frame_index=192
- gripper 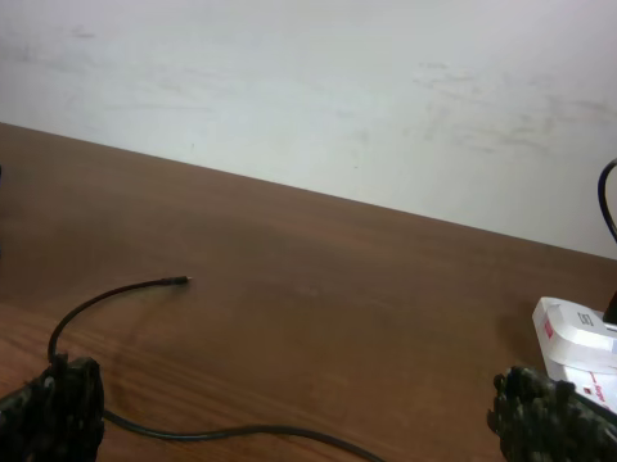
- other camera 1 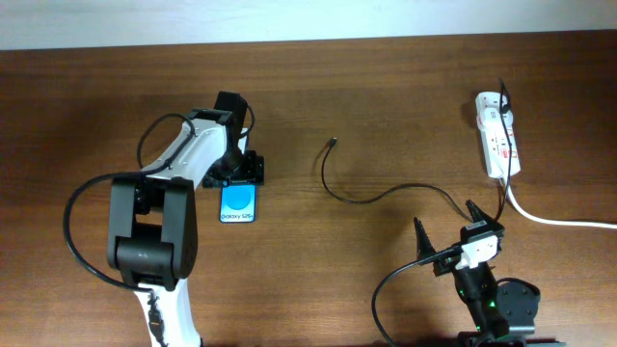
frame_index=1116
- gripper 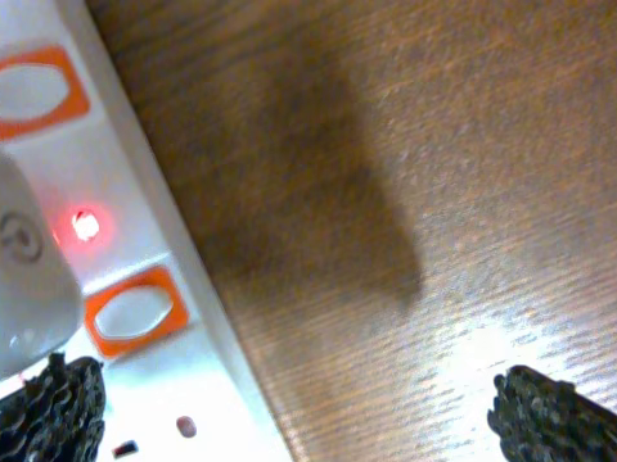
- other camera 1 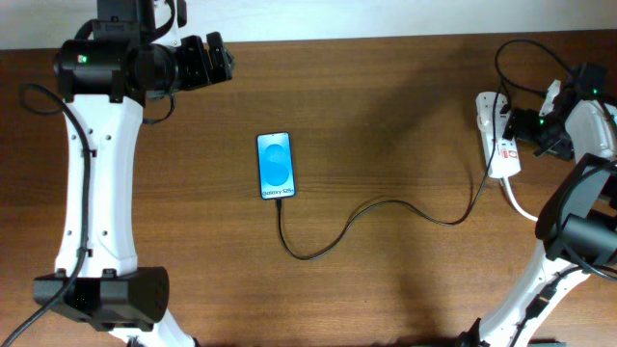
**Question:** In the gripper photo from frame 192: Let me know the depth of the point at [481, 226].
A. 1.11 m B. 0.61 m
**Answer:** B.

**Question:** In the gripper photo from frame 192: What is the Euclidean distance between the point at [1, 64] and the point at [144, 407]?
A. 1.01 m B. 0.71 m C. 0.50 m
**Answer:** B.

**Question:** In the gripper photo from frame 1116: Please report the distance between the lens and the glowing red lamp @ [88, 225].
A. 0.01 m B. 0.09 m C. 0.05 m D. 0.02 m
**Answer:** B.

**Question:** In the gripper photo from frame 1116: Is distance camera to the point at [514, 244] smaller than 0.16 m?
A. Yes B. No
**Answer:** A.

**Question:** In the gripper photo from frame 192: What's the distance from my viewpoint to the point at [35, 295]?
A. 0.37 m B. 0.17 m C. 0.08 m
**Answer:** A.

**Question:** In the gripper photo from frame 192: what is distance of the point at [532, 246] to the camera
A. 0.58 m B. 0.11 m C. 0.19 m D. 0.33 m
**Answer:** A.

